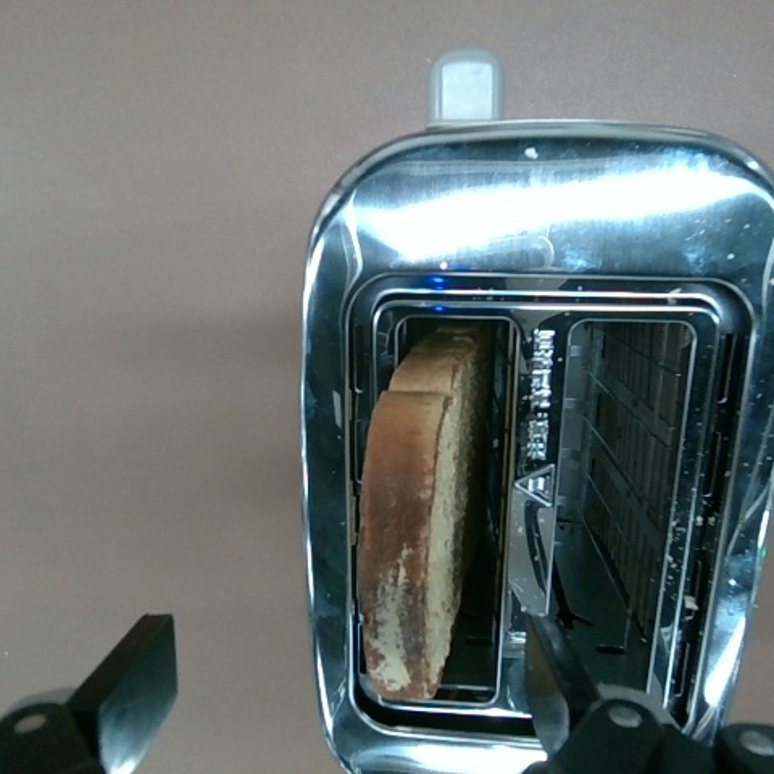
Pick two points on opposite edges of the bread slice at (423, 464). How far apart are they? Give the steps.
Real span ~ 11.0 cm
Edges: (406, 698), (433, 334)
Span in the image = sqrt((433 - 406)**2 + (698 - 334)**2) = 365 px
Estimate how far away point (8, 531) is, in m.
0.435
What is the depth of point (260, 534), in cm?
41.6
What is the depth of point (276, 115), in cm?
34.9
